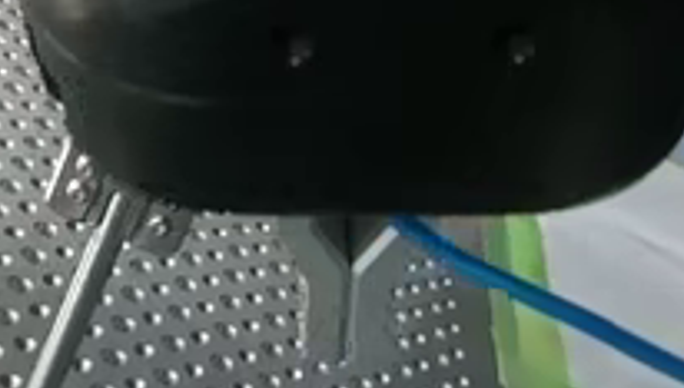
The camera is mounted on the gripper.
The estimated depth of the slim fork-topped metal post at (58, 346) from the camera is 24.5 centimetres.
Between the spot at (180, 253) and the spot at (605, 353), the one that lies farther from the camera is the spot at (605, 353).
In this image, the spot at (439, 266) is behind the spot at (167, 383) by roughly 16.7 centimetres.
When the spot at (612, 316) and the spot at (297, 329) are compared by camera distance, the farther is the spot at (612, 316).
